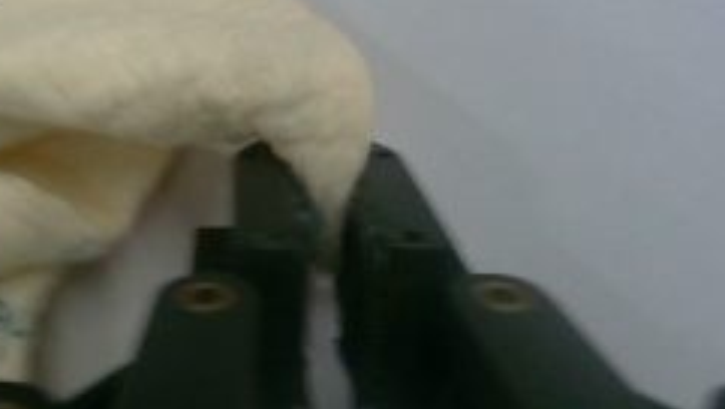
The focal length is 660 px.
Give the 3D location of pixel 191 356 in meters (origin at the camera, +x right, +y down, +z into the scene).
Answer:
(-0.016, 0.014, 0.061)

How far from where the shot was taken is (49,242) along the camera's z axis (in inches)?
3.78

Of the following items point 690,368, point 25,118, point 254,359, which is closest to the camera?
point 254,359

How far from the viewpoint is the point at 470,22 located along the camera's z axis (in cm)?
14.9

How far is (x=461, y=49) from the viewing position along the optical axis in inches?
5.74

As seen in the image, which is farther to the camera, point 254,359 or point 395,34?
point 395,34

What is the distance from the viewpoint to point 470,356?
0.07 m

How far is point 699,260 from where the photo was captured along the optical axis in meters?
0.13

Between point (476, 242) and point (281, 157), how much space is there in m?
0.05

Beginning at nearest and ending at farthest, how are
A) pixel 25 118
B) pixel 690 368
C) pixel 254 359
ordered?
pixel 254 359 < pixel 25 118 < pixel 690 368

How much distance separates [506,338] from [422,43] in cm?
9.2

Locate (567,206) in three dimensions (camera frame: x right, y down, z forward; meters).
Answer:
(0.038, 0.000, 0.133)

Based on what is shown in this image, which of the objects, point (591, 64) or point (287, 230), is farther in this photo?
point (591, 64)

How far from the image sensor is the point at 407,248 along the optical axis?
7.7 centimetres

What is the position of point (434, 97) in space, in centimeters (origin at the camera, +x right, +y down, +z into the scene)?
(1.5, -2.3, 14.1)

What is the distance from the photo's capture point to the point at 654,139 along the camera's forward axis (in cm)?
13.9

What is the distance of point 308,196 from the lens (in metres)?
0.09

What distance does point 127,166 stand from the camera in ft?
0.35

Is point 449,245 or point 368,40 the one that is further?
point 368,40

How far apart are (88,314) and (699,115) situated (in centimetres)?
12.3

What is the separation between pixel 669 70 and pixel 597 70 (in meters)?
0.01

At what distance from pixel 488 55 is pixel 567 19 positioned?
0.066ft
